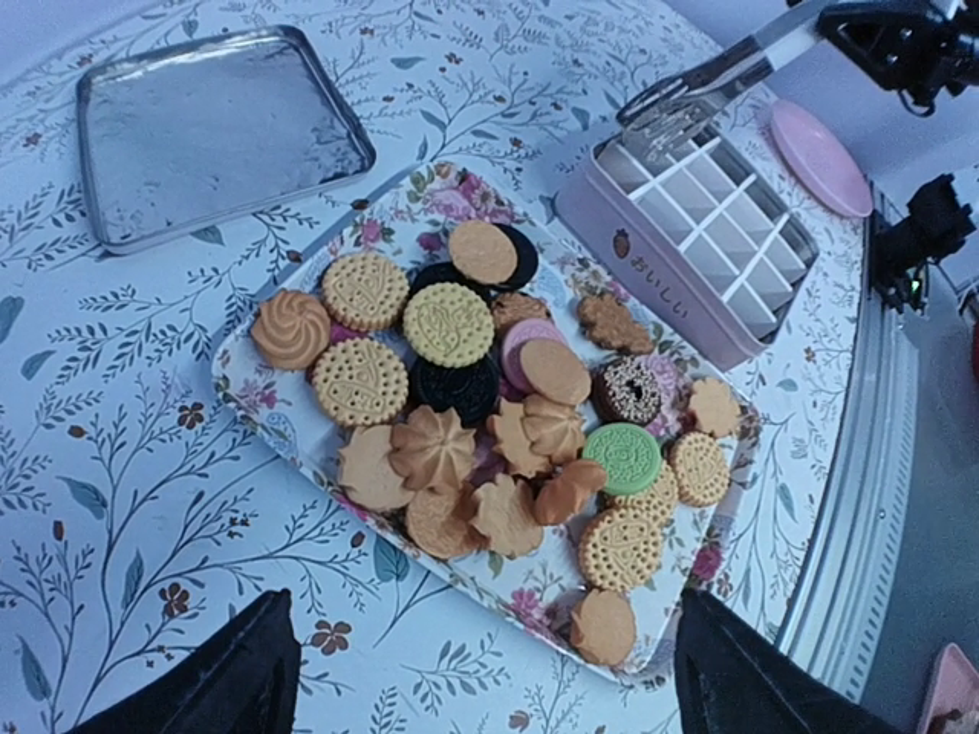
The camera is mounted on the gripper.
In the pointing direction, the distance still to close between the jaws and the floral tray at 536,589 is 11.2 centimeters.
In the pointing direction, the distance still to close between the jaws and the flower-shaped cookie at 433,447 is 13.3 centimeters.
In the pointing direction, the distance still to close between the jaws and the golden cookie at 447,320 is 18.9 centimeters.
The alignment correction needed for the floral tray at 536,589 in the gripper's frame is 2.5 centimeters to the right and 12.6 centimeters down.
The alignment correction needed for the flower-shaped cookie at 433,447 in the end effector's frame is 2.4 centimeters to the left and 5.0 centimeters down.
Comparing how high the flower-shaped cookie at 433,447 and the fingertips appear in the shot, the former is higher.
